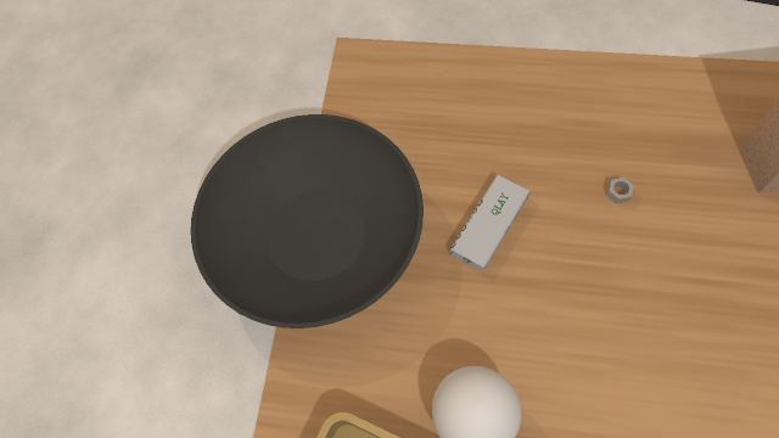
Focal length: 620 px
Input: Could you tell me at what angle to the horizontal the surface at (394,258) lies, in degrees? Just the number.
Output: 45
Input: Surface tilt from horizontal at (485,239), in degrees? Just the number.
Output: 0
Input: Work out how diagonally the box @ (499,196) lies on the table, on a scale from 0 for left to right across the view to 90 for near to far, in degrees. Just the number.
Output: 58
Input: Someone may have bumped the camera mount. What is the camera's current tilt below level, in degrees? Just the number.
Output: 65
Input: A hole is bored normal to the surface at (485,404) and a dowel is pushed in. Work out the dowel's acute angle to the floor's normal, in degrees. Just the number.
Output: 8
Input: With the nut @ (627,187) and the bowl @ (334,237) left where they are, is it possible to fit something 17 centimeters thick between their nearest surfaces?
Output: No
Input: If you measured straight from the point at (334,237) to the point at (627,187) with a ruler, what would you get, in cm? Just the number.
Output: 17
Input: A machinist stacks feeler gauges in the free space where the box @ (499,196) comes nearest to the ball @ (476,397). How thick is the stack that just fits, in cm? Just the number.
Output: 6
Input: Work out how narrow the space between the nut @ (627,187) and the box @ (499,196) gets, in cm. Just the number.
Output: 4
